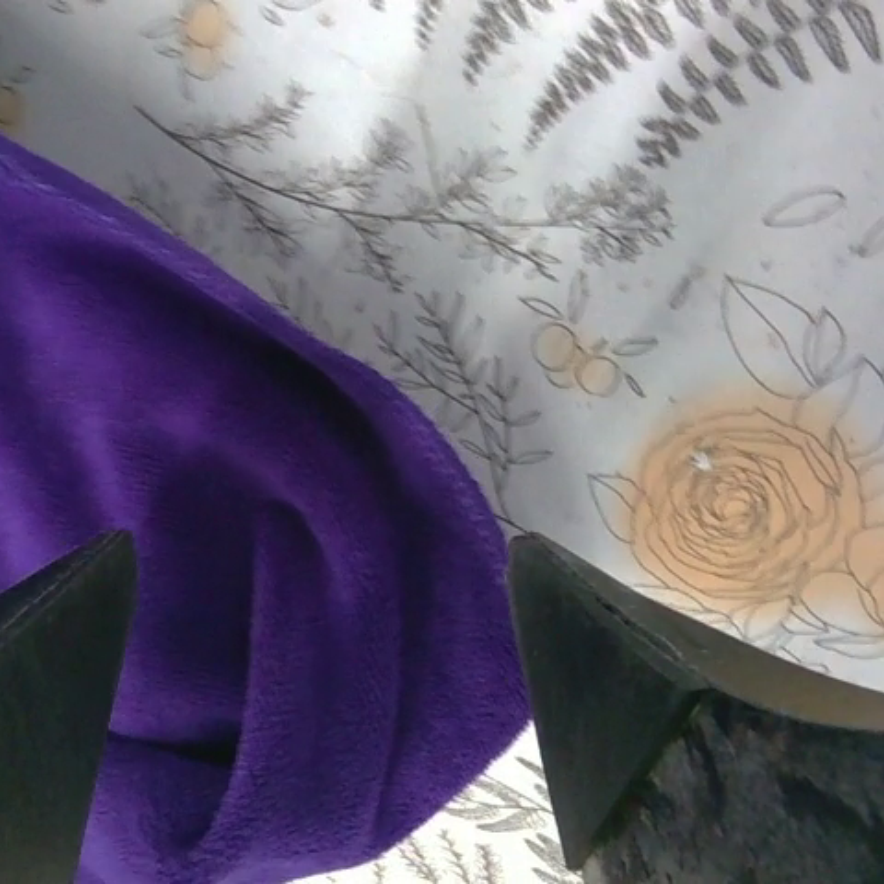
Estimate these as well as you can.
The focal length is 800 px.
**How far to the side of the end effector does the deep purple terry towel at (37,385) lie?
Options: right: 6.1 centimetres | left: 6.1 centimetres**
left: 6.1 centimetres

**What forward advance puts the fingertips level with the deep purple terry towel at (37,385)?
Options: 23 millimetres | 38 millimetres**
38 millimetres

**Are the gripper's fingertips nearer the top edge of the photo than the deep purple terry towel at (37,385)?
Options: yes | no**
no

